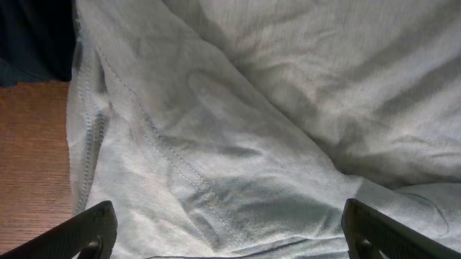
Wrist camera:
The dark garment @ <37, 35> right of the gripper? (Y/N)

N

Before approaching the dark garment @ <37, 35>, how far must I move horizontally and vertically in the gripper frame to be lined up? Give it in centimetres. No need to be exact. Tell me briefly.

Go 8 centimetres to the left and 6 centimetres up.

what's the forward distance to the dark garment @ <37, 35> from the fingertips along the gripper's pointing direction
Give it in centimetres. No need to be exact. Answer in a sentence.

The approach-axis offset between the TCP and the dark garment @ <37, 35> is 4 centimetres.

